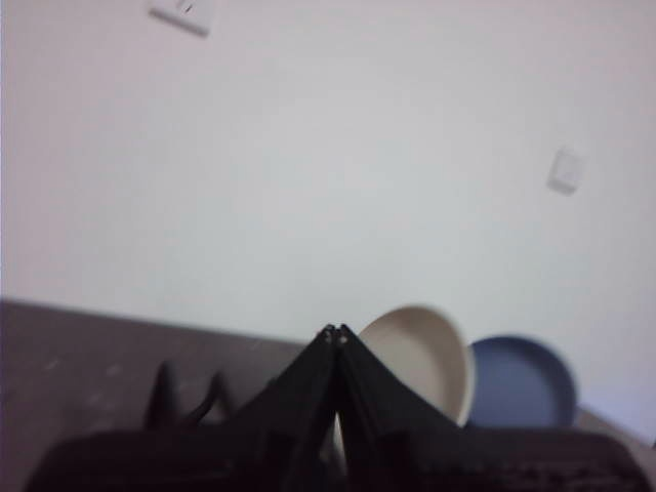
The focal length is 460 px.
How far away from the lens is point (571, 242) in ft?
3.759

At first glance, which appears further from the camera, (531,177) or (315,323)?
(531,177)

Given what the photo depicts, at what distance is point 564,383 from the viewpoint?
1.768 feet

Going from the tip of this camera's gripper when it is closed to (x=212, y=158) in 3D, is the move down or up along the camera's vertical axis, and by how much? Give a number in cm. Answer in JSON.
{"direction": "up", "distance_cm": 17.2}

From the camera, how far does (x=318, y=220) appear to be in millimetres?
863

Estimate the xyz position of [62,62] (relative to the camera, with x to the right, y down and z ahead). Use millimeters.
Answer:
(-390, -264, 667)

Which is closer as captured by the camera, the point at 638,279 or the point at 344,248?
the point at 344,248

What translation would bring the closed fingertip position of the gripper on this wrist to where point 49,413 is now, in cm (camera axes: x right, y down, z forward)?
(-27.1, 13.2, 31.0)

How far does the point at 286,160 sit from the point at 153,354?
0.386 meters

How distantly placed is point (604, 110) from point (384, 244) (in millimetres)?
651

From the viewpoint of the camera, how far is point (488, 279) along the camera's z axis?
3.480 feet

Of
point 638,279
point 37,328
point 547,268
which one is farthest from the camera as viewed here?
point 638,279

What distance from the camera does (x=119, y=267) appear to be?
2.415ft

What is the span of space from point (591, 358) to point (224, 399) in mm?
1161

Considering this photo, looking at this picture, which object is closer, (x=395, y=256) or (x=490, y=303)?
(x=395, y=256)

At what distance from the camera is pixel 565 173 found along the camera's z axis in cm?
110.1

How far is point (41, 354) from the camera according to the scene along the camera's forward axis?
547 mm

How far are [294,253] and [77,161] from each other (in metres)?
0.373

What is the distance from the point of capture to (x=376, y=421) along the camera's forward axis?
8.1cm

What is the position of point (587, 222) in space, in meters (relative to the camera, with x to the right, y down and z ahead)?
(0.624, -0.058, 1.157)

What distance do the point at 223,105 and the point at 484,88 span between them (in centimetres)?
54.1

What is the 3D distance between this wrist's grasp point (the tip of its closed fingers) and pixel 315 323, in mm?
775

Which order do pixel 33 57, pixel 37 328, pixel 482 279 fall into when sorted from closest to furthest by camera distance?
1. pixel 37 328
2. pixel 33 57
3. pixel 482 279

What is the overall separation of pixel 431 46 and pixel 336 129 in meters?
0.258

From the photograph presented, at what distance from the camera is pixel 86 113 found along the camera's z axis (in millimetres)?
687

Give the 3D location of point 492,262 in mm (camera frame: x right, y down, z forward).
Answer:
(356, 37, 1057)

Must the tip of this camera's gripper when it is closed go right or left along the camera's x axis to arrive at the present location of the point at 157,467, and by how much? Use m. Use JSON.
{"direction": "left", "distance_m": 0.020}
